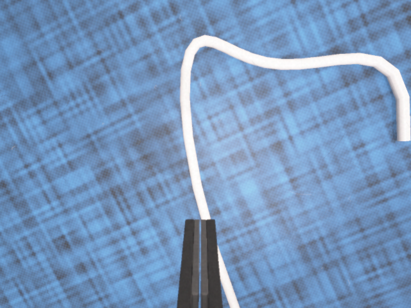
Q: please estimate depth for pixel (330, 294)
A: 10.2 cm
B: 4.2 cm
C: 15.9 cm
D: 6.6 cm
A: C
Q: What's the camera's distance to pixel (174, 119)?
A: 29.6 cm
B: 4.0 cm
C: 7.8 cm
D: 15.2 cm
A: D
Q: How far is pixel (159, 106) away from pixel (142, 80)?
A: 2.1 cm
